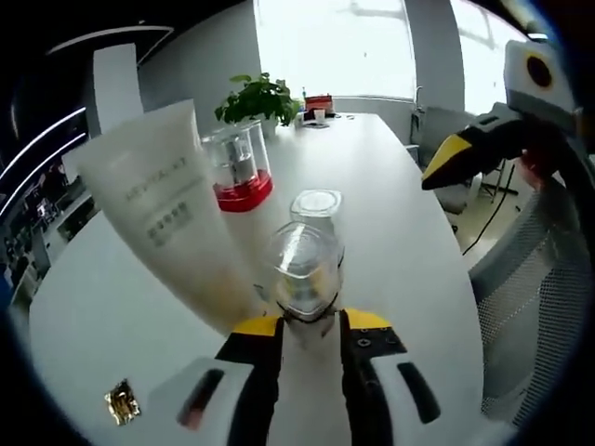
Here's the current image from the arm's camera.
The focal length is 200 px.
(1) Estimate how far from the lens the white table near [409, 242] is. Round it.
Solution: 24 centimeters
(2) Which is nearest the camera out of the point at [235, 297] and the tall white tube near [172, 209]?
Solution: the tall white tube near [172, 209]
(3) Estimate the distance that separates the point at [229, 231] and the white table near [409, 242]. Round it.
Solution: 23 centimeters
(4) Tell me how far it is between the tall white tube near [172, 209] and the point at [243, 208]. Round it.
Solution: 5 centimeters
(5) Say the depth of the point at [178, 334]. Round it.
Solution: 16 centimeters
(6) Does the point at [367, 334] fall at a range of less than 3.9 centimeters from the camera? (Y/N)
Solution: N
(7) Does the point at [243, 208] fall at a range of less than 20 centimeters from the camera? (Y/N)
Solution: Y
